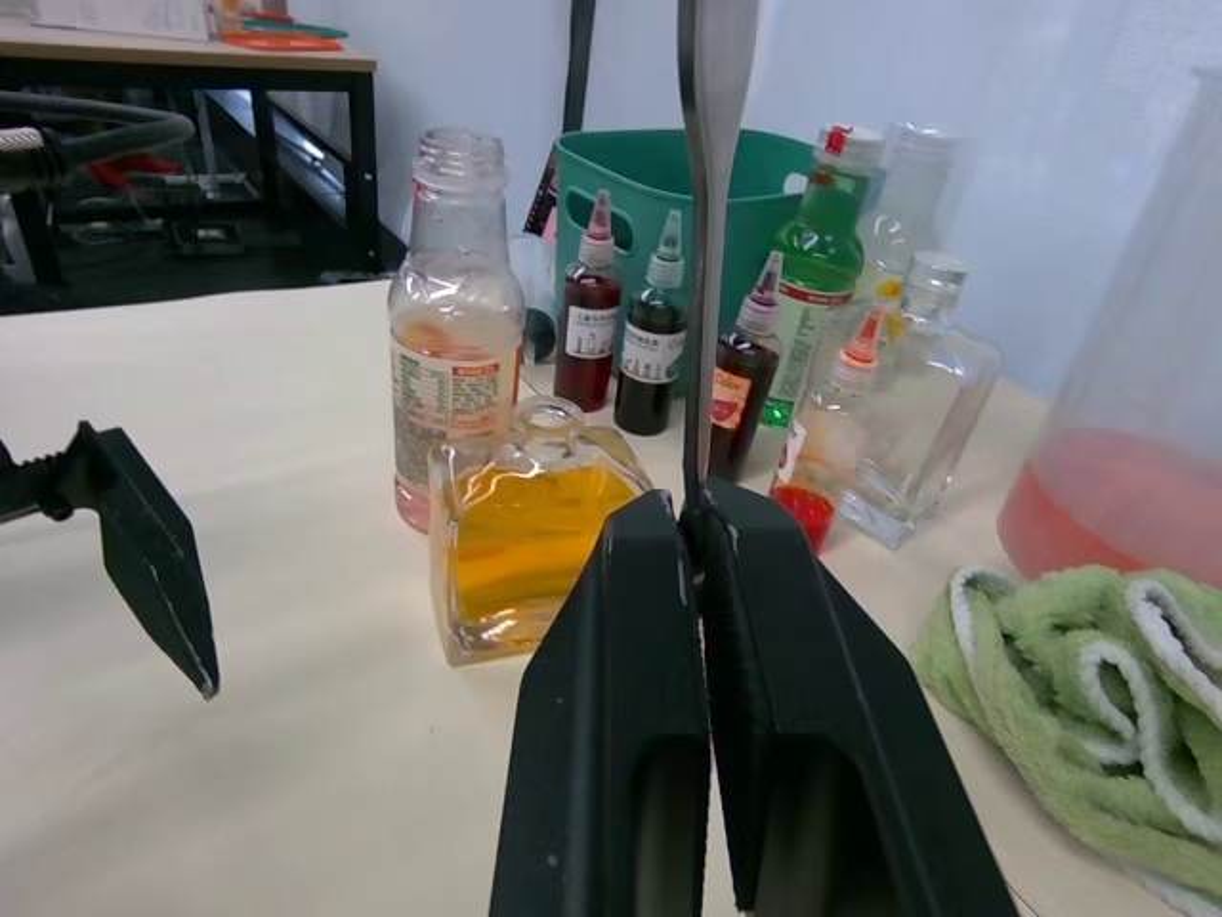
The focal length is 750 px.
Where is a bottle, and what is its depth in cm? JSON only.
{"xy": [455, 297], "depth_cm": 33.9}
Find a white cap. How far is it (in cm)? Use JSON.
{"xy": [850, 148], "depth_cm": 44.5}
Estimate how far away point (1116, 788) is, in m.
0.28
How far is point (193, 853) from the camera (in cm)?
24.9
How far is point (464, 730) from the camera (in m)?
0.31
